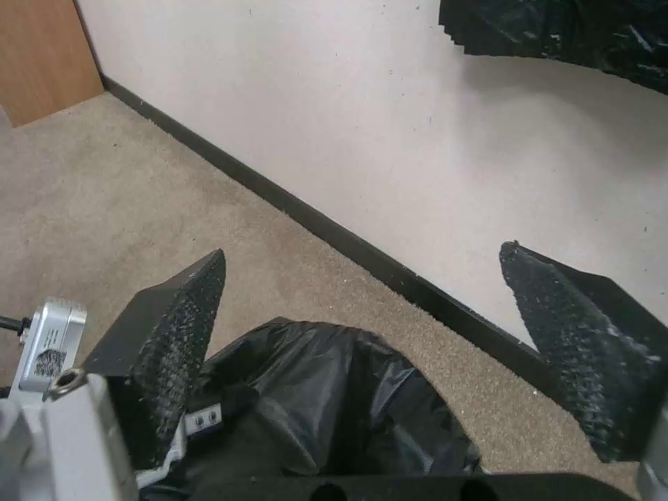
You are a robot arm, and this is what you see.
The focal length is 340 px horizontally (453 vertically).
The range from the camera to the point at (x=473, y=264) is 57.8 cm.
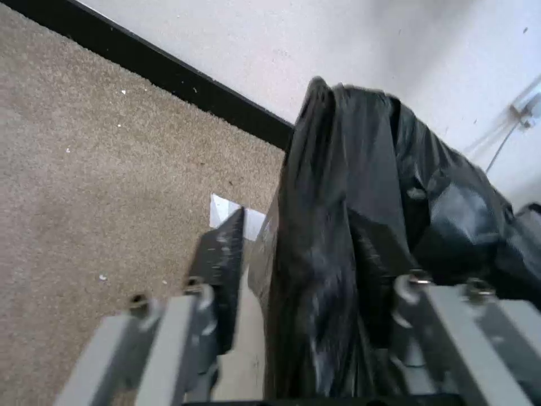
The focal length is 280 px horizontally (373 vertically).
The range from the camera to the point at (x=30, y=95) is 37.7 cm.
